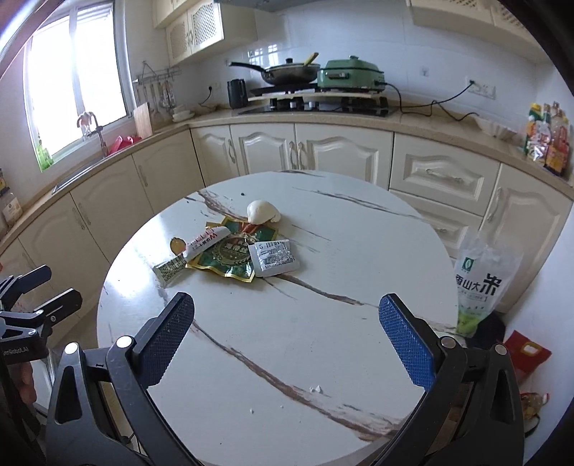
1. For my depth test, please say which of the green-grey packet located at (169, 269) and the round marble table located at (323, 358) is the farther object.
The green-grey packet.
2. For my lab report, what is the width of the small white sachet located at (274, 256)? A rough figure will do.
Around 56 mm, I'd say.
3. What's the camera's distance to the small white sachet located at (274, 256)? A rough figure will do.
Estimated at 293 mm.
